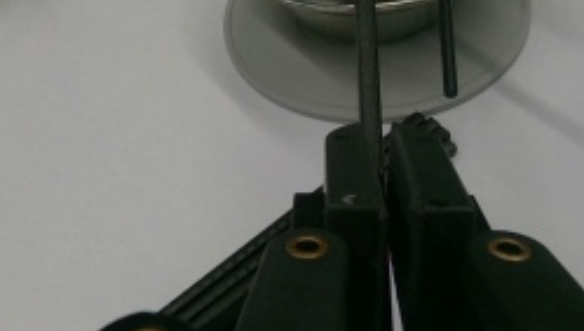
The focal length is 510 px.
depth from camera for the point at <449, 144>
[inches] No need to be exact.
8 inches

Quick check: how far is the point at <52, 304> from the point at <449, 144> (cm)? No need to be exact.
17 centimetres

